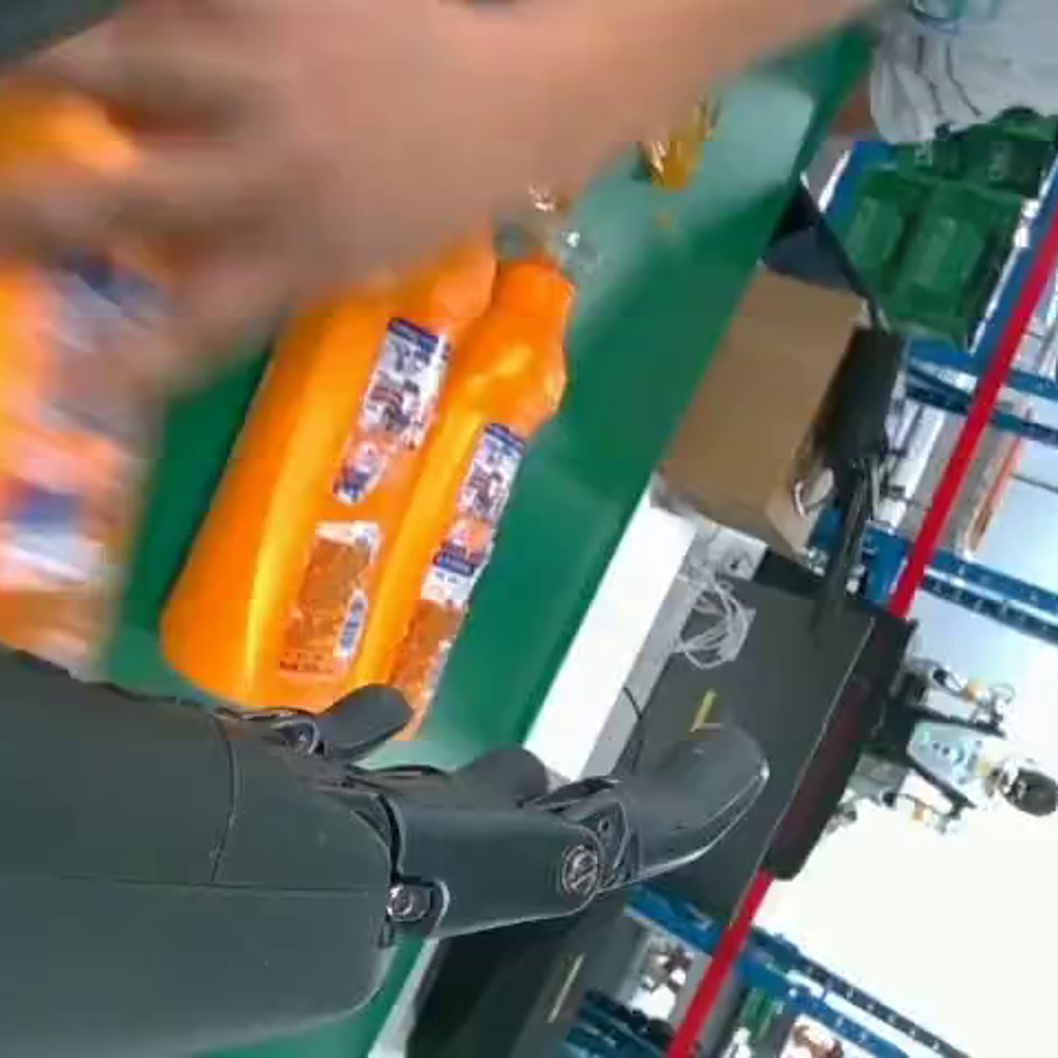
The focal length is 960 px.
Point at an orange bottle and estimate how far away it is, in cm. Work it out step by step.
Location: (270, 596)
Endpoints: (245, 426), (410, 486)
Size in the image = √((410 - 245)² + (486 - 426)²) = 176 px
Real size ≈ 7.5 cm
Distance from the camera = focal length × real size / size in the image = 960 × 7.5 / 176 = 40.9 cm
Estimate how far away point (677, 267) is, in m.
0.759
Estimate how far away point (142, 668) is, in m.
0.428
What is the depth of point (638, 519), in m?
0.890
